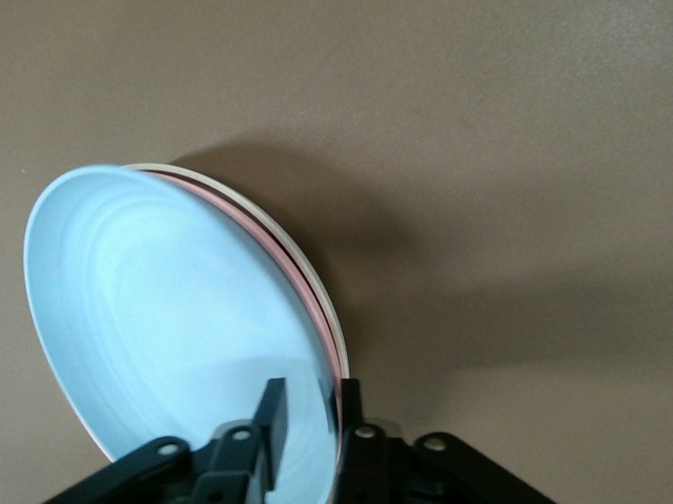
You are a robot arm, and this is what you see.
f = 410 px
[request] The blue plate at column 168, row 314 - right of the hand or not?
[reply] No.
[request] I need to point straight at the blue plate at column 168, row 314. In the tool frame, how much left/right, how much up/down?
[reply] Left 0.079 metres, up 0.022 metres.
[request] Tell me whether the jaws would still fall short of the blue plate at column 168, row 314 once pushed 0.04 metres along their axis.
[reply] Yes.
